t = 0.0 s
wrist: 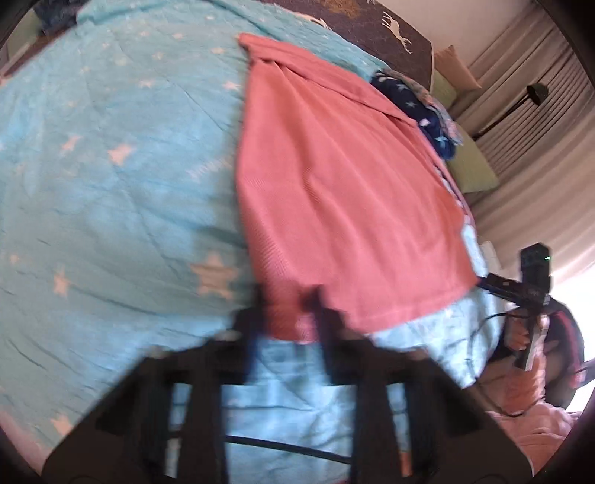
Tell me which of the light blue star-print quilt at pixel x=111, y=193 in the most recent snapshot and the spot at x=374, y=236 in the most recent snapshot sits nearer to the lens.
The light blue star-print quilt at pixel x=111, y=193 in the most recent snapshot.
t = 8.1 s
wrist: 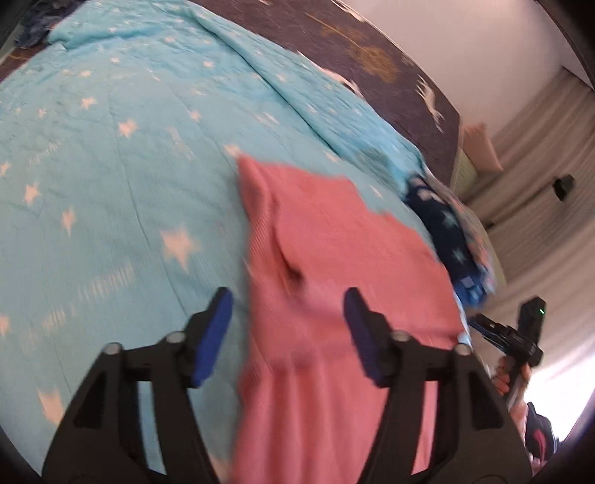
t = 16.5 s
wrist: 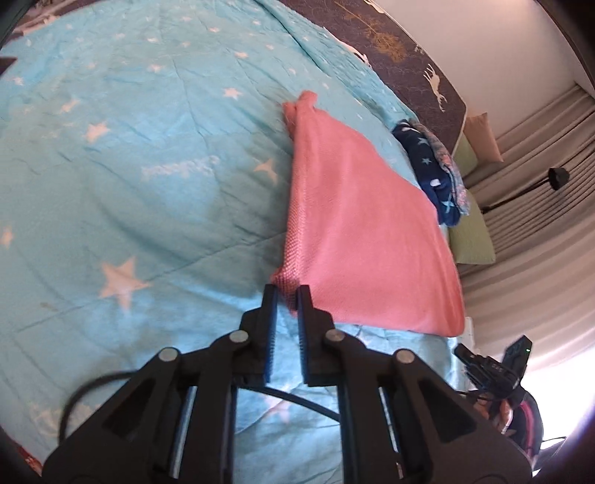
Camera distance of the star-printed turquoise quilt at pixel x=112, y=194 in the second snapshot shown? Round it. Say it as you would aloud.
Fourteen centimetres.
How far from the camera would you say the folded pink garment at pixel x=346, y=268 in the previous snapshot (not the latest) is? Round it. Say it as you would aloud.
Nineteen centimetres.
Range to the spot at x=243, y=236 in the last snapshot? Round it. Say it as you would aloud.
Fourteen centimetres.
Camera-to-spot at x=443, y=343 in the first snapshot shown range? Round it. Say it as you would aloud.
Eighteen centimetres.
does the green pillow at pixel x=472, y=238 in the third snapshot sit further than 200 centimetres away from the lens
No.
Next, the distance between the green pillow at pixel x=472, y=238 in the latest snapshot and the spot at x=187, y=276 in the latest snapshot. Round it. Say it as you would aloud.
One hundred twenty-nine centimetres.
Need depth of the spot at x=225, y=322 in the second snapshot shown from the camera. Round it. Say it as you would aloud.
Ten centimetres.
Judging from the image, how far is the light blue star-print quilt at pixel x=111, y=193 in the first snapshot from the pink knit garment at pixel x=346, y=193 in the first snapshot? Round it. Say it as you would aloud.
Eighteen centimetres.
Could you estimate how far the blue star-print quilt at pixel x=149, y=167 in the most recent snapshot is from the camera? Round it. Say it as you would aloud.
Thirteen centimetres.
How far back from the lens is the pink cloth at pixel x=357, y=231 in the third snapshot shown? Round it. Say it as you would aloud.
Twenty centimetres.
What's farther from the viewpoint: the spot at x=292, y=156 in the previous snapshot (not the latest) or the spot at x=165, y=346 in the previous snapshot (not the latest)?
The spot at x=292, y=156 in the previous snapshot (not the latest).
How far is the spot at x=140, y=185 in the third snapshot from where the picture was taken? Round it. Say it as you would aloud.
Twelve centimetres.
